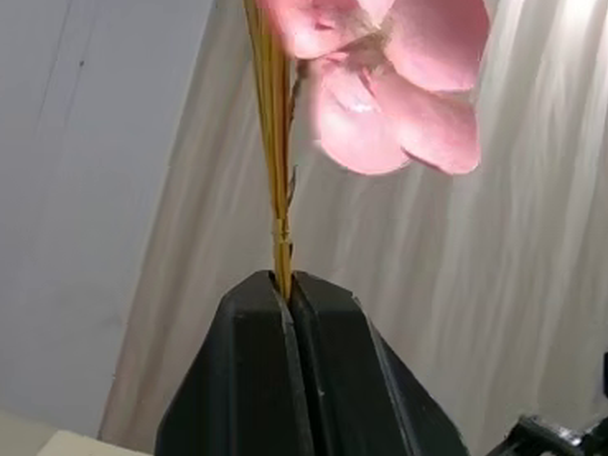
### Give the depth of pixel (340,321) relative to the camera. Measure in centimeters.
8.0 centimeters

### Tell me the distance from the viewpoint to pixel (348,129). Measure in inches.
4.1 inches

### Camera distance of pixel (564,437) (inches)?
11.2 inches

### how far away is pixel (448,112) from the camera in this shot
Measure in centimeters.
10.8 centimeters

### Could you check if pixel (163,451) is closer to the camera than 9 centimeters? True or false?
true

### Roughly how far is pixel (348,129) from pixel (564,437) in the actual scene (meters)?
0.233 meters

